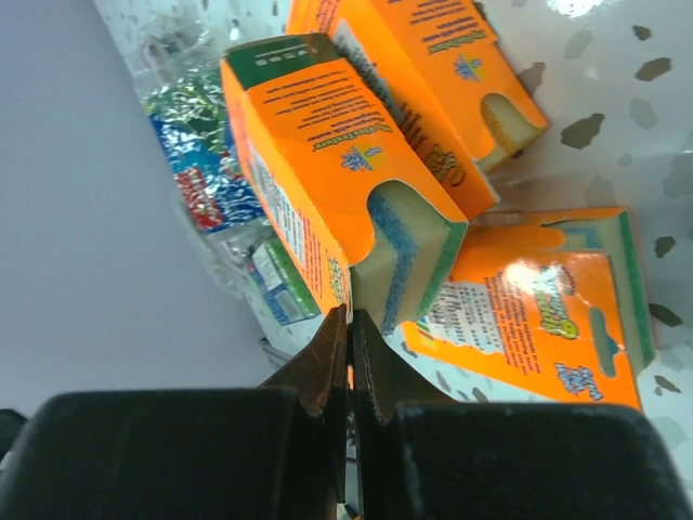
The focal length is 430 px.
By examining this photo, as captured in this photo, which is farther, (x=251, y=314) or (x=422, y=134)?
(x=251, y=314)

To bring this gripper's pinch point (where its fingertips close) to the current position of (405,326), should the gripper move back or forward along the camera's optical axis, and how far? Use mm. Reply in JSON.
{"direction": "forward", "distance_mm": 95}

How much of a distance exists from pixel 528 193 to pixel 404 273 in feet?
0.305

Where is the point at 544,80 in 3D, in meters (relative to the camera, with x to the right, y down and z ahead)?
(0.075, -0.074, 0.168)

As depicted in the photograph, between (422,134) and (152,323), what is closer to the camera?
(422,134)

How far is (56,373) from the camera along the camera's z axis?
704 millimetres

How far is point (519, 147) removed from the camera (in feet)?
0.543

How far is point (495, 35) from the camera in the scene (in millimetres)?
175

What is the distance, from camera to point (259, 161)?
175 mm

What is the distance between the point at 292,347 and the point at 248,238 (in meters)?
0.344

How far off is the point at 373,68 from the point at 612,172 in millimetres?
103

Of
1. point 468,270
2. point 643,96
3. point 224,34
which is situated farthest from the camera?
point 224,34

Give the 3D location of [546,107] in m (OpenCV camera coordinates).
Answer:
(0.078, -0.065, 0.172)

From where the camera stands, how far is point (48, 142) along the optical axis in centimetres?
70.5

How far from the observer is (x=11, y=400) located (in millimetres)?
674

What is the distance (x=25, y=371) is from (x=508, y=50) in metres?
0.829

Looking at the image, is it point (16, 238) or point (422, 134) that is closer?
point (422, 134)

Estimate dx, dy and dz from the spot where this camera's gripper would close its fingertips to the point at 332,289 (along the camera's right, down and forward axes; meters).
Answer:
(-0.007, -0.010, 0.004)

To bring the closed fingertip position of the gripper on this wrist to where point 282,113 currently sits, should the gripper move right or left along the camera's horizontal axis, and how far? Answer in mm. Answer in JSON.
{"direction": "left", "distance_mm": 24}

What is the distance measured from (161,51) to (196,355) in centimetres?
57.1

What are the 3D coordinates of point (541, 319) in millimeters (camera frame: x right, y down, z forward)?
(71, 20, 160)

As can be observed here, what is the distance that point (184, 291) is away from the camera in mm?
801

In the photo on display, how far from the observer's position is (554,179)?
18.4 cm

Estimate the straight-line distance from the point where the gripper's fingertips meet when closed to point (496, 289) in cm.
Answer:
6.5

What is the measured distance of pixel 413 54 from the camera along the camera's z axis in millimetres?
157

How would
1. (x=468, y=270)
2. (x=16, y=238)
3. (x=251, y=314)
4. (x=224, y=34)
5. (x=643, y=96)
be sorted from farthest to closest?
(x=251, y=314), (x=16, y=238), (x=224, y=34), (x=468, y=270), (x=643, y=96)

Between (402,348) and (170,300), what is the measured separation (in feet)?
1.844
